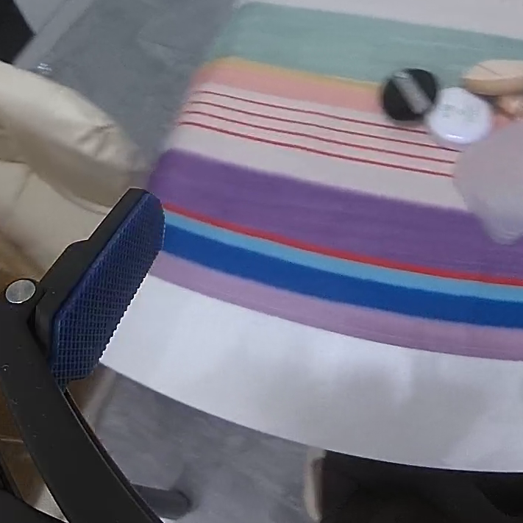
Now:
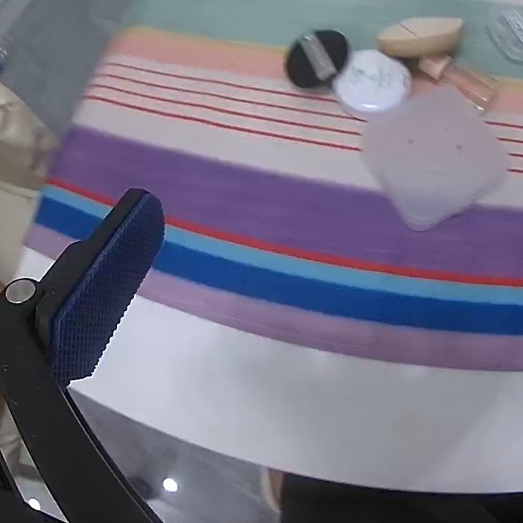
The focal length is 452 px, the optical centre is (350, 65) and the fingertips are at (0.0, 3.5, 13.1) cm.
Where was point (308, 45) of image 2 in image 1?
[401, 82]
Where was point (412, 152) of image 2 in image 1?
[497, 178]
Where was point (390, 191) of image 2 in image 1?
[479, 211]
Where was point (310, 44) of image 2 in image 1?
[404, 81]
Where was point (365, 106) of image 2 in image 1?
[454, 137]
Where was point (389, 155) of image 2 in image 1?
[478, 181]
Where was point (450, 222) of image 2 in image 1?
out of view
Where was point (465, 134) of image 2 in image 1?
out of view
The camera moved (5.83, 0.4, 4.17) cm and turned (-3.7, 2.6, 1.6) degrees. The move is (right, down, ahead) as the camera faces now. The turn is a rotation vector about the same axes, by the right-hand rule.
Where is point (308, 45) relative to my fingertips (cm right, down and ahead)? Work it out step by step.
Match in image 1: (401, 82)
Lens distortion: small
Without the rotation = (401, 82) rotated by (3.7, -2.6, -1.6) degrees = (380, 52)
Parallax in x = 380 - 308 = 72 px
Pixels from centre = 380 - 350 = 30 px
Depth = (focal length × move right - pixels from centre × move ahead) / parallax = (452 × 5.83 - 30 × 4.17) / 72 = (2635.16 - 125.1) / 72 = 2510.06 / 72 = 34.9 cm
Right of the camera = (x - centre x) × depth / focal length = (308 - 350) × 34.9 / 452 = -3.2 cm
Down from the camera = (y - centre y) × depth / focal length = (45 - 65) × 34.9 / 452 = -1.5 cm
From the fingertips = (right, down, depth) - fingertips = (-3.2, -1.5, 34.9) - (0.0, 3.5, 13.1) = (-3.2, -5.0, 21.8) cm
Is that point where the fingertips would close? no
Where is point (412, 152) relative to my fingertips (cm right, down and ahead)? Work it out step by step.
Match in image 1: (497, 178)
Lens distortion: too large to triangulate
Estimated depth ≈ 28.2 cm
Right of the camera = (x - centre x) × depth / focal length = (412 - 350) × 28.2 / 452 = 3.9 cm
Down from the camera = (y - centre y) × depth / focal length = (152 - 65) × 28.2 / 452 = 5.4 cm
From the fingertips = (right, down, depth) - fingertips = (3.9, 5.4, 28.2) - (0.0, 3.5, 13.1) = (3.9, 1.9, 15.1) cm
Is that point where the fingertips would close? no
